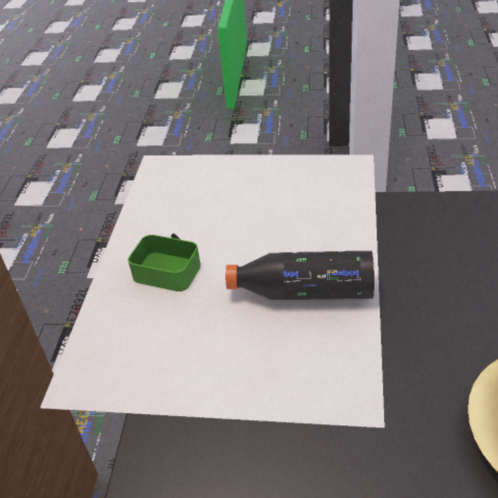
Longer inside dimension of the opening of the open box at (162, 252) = 75 mm
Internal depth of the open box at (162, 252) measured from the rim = 31 mm
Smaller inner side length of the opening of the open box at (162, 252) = 56 mm
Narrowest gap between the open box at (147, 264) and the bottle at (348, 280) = 49 mm
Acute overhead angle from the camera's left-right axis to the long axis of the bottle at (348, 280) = 3°
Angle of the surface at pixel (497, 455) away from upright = 65°
